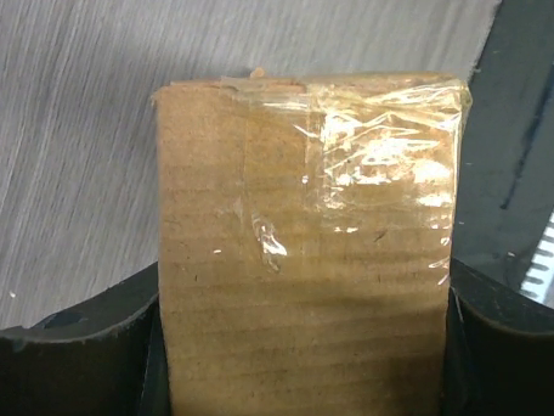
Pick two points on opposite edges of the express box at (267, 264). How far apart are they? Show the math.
Actual span ~ 4.9 cm
Endpoints: (158, 264), (448, 264)
Span in the image = 448 - 158 = 290 px
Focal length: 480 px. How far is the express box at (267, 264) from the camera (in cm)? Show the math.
Depth = focal length * actual span / span in the image = 480 * 4.9 / 290 = 8.1 cm
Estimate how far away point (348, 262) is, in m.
0.081
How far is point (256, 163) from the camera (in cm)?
7.7
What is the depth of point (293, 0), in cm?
26.5
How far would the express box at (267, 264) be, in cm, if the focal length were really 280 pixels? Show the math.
Depth = focal length * actual span / span in the image = 280 * 4.9 / 290 = 4.7 cm
